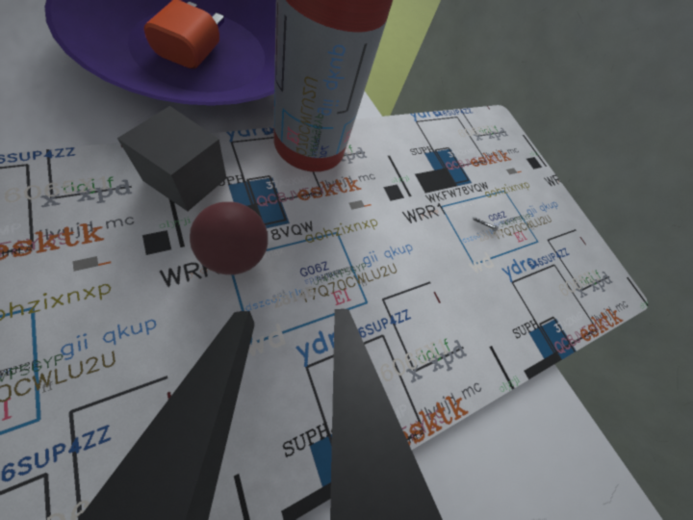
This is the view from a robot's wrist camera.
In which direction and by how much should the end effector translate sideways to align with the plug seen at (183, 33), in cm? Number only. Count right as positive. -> -9.1
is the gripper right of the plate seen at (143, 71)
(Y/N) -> Y
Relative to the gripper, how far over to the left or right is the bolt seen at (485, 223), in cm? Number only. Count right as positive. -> +13.4
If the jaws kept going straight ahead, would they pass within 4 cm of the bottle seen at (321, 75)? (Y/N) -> N
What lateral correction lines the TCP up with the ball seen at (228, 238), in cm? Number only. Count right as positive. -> -3.6
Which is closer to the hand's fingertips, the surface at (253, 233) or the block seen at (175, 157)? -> surface at (253, 233)
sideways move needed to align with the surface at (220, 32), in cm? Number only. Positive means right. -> -8.3
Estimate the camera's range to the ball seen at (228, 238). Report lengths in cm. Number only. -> 14.1
